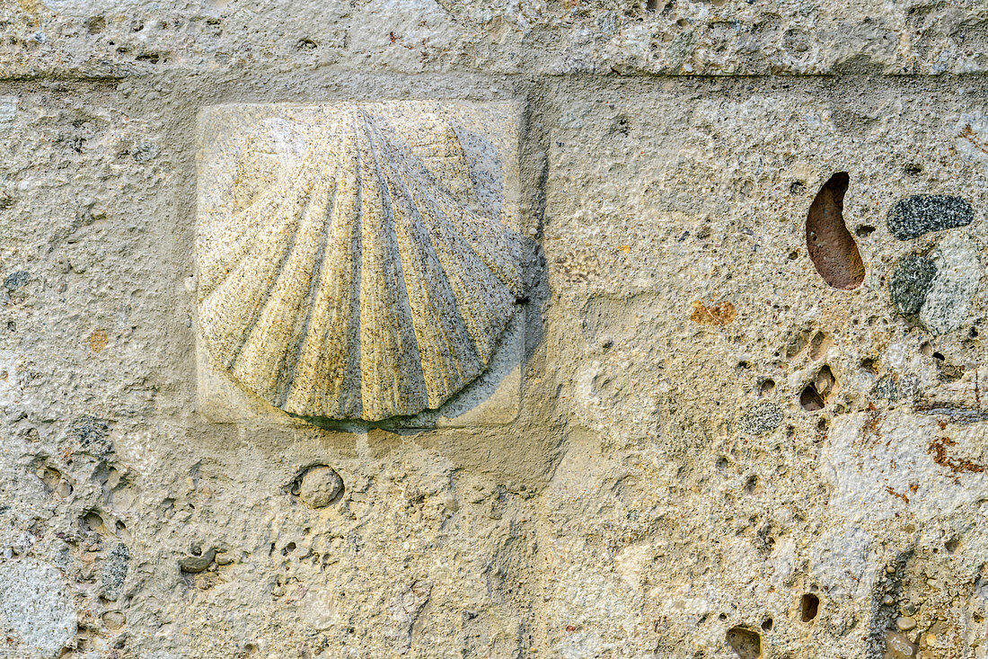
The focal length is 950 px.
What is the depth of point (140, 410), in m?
0.462
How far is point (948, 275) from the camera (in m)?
0.445
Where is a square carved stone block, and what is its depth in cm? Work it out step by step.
Location: (358, 264)
Opposite edges: (198, 196), (522, 330)
Span in pixels = √((522 - 198)² + (330 - 196)²) = 351 px
True span ≈ 16.2 cm
Distance from the camera = focal length · true span / span in pixels = 950 · 16.2 / 351 = 43.8 cm
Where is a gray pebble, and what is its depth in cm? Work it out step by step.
Location: (928, 215)
Opposite edges: (888, 220), (974, 209)
Span in pixels = √((974 - 888)² + (220 - 209)²) = 87 px
True span ≈ 4.0 cm
Distance from the camera = focal length · true span / span in pixels = 950 · 4.0 / 87 = 43.7 cm
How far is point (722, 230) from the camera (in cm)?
44.9
